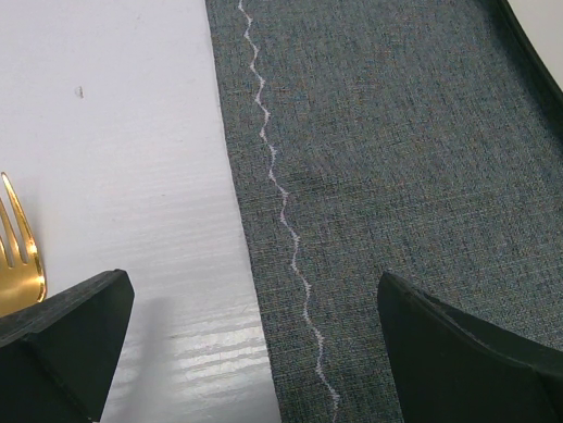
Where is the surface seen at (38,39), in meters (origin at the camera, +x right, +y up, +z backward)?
(-0.130, 0.092, -0.226)

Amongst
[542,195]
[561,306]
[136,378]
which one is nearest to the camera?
[136,378]

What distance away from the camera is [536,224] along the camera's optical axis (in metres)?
0.20

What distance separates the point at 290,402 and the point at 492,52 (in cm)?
20.8

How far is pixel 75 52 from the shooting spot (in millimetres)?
223

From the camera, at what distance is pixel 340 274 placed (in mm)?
182

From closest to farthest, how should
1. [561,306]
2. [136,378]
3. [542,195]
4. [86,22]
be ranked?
[136,378], [561,306], [542,195], [86,22]

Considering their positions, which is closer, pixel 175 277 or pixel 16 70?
pixel 175 277

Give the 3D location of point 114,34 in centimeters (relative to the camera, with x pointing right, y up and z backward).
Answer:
(-9.0, 9.5, -22.9)

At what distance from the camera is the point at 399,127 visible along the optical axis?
214 mm

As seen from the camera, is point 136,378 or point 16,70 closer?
point 136,378

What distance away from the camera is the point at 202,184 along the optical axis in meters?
0.20

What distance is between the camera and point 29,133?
20.2 centimetres

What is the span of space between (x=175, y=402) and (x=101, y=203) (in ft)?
0.30

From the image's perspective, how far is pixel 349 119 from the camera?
0.703ft

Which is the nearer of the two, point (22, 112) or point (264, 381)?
point (264, 381)

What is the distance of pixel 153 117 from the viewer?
20.9 centimetres

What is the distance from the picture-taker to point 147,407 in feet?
0.52

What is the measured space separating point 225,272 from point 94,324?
0.07m

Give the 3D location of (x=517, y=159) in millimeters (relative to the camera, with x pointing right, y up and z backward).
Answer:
(114, 25, -210)

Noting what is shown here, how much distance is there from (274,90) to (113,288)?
0.13 metres

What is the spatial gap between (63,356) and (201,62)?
168mm

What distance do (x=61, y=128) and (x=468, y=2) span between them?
0.23m
